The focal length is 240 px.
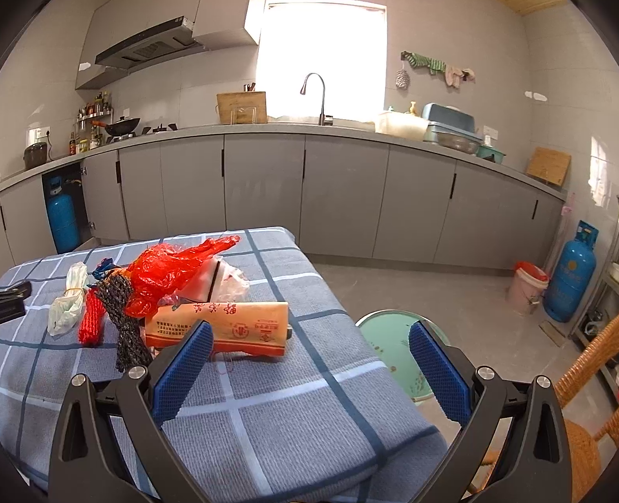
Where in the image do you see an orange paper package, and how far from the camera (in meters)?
(230, 324), 0.231 meters

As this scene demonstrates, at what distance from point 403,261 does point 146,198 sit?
166.7 centimetres

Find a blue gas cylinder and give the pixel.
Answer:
(570, 271)

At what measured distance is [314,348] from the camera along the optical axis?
272 millimetres

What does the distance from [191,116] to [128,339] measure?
192.0 cm

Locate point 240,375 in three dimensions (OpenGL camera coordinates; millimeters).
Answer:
(-74, -133, -227)

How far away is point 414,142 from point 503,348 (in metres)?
1.122

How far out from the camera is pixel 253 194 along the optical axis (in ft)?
4.101

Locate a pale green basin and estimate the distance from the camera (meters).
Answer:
(392,346), 0.523 meters

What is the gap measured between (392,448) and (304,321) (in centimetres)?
19.7

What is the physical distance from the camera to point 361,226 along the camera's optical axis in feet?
4.273

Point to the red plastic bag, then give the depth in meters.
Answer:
(172,269), 0.226 meters

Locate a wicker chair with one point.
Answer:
(580, 371)

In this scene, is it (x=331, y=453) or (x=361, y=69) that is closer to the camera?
(x=331, y=453)

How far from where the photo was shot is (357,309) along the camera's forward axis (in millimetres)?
1099

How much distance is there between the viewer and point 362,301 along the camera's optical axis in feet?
3.782

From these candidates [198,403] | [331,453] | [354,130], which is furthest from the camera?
[354,130]

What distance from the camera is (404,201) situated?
1220 millimetres

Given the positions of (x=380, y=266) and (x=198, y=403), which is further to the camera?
(x=380, y=266)

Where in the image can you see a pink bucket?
[527, 287]

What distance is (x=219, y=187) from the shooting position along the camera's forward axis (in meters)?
1.237

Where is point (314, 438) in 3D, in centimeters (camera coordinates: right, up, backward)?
(0.4, -16.6, -16.8)

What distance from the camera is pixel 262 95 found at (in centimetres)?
136.4
